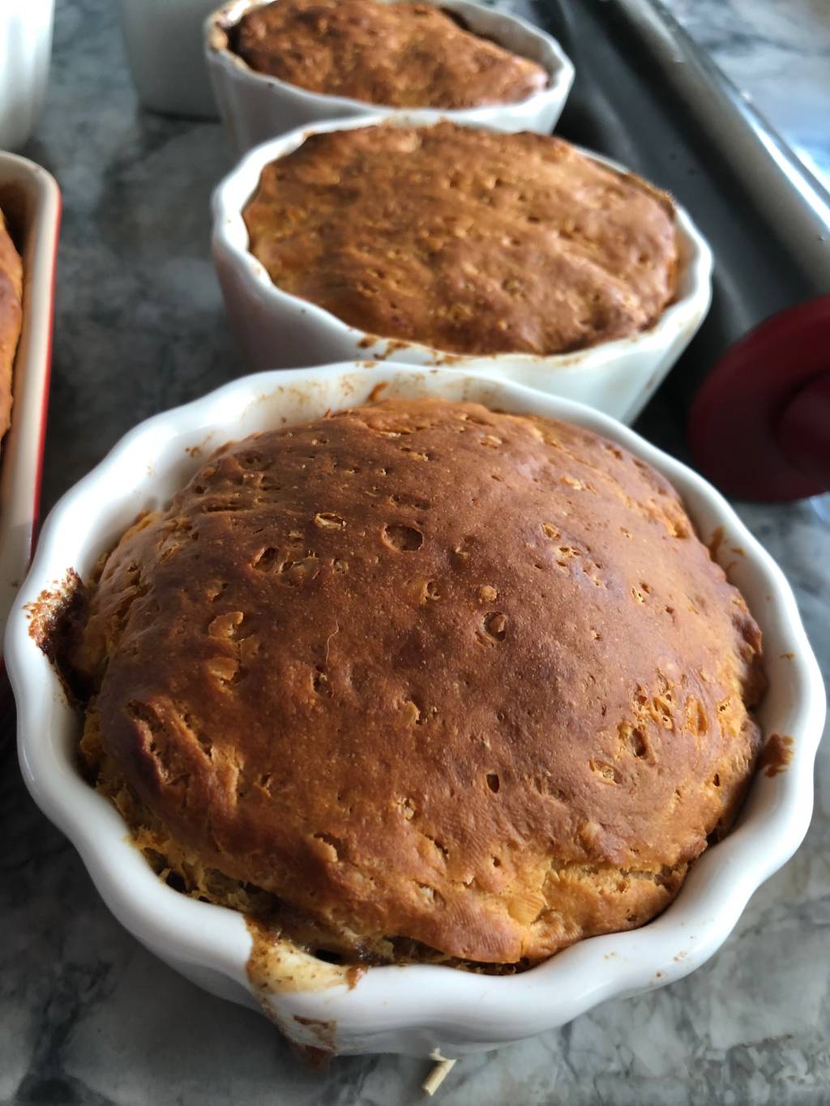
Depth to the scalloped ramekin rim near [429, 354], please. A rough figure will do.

31cm.

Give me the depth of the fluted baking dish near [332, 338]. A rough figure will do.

32cm.

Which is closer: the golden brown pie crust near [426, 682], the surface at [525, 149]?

The golden brown pie crust near [426, 682].

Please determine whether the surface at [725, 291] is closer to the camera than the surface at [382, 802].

No.

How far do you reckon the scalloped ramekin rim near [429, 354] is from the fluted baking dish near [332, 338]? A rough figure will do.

2cm.

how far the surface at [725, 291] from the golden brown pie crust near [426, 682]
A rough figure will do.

15cm.

